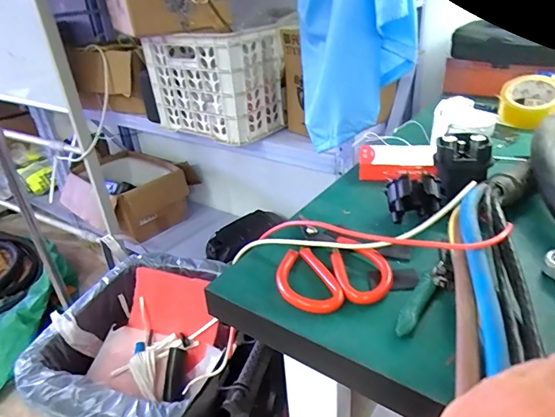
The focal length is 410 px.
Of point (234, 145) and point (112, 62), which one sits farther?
point (112, 62)

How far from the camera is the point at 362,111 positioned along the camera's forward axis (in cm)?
78.6

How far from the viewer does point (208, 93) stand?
1.079m

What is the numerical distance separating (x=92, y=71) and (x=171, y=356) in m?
1.046

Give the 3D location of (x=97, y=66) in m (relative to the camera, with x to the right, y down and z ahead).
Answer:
(-0.611, -0.479, 1.395)

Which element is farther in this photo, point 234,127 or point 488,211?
point 234,127

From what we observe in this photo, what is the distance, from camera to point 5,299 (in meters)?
1.776

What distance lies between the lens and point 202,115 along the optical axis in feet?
3.681

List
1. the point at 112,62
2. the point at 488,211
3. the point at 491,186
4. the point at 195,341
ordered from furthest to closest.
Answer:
the point at 112,62 > the point at 195,341 > the point at 491,186 > the point at 488,211

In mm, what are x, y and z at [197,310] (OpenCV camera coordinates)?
(-190, 243, 977)

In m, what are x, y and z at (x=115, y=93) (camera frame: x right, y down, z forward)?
(-0.540, -0.383, 1.372)

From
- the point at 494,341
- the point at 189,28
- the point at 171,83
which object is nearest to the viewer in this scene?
the point at 494,341

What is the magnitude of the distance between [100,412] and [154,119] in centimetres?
84.8

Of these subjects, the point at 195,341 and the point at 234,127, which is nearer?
the point at 195,341

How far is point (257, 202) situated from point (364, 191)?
1.463 metres

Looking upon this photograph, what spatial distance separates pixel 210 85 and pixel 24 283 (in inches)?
56.32

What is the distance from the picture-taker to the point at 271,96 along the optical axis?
112.6cm

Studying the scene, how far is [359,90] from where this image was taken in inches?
30.29

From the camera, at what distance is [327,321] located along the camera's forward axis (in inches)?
15.16

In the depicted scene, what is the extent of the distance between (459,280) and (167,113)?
1.046 m

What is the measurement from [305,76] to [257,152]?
320 mm

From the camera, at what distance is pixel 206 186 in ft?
7.107

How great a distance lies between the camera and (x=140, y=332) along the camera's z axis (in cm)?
89.0
